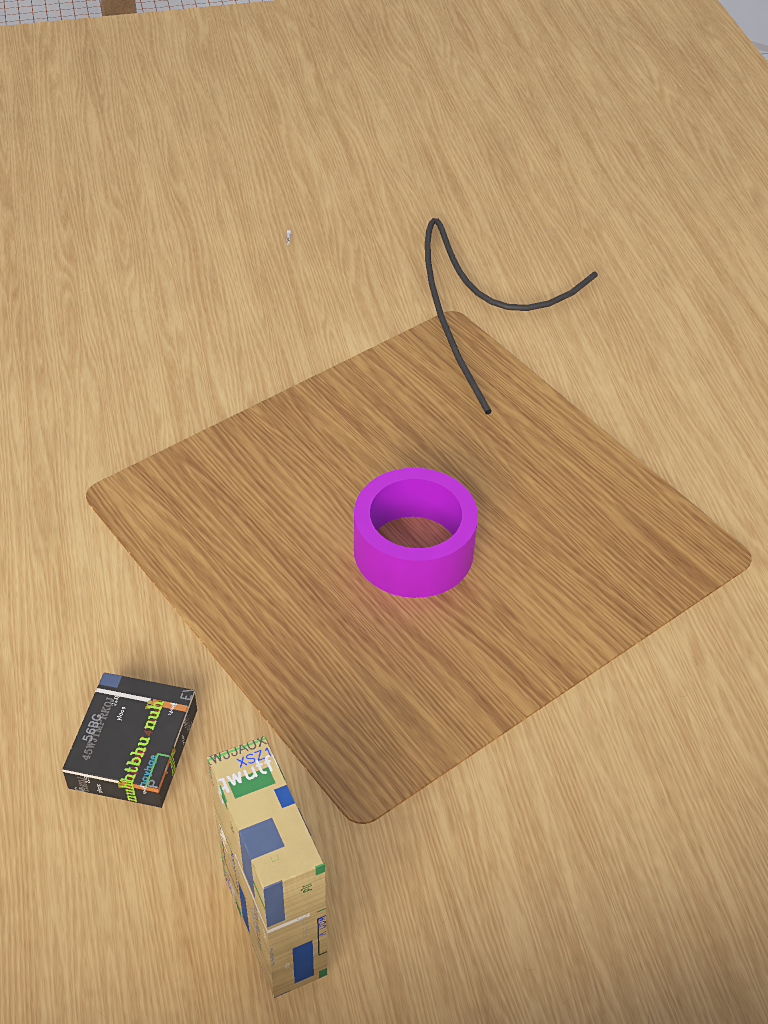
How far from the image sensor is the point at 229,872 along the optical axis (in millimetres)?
895

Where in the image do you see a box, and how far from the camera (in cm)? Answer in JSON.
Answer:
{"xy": [270, 865], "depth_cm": 76.8}

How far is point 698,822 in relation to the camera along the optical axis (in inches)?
38.20

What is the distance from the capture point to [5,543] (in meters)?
1.13

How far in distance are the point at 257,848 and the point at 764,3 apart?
2.22 meters

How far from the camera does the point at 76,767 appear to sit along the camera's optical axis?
956 mm

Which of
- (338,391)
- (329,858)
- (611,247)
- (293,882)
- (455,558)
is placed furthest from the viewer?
(611,247)

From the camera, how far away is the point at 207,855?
0.94m

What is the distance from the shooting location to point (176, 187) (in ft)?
4.83

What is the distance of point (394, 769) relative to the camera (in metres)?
0.99

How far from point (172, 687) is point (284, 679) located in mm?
90

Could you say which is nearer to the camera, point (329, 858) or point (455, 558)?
point (329, 858)

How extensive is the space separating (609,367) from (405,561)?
13.97 inches

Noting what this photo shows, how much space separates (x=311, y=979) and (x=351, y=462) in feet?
1.56

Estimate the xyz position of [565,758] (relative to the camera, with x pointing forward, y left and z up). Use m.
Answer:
(1.003, -0.137, -0.185)

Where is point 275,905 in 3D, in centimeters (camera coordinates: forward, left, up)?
(78.0, 6.3, -23.0)

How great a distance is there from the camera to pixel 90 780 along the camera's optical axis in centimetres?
95.9

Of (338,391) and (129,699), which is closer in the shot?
(129,699)
